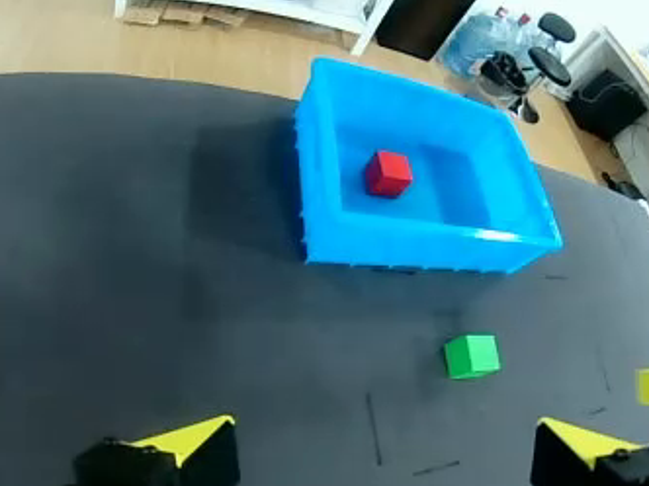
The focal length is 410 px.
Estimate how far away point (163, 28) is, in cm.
126.7
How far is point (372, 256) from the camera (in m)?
0.31
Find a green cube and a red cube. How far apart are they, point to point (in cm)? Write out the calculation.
Green cube: pixel (472, 354), depth ≈ 30.3 cm
Red cube: pixel (389, 176), depth ≈ 34.0 cm
Difference in the image plane ≈ 15.6 cm
Depth difference = 34.0 - 30.3 = 3.7 cm
Straight-line distance = sqrt(difference in the image plane^2 + depth difference^2) = sqrt(15.6^2 + 3.7^2) = 16.0 cm
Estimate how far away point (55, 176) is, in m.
0.23
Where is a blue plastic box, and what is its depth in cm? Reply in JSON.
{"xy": [475, 215], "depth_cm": 41.7}
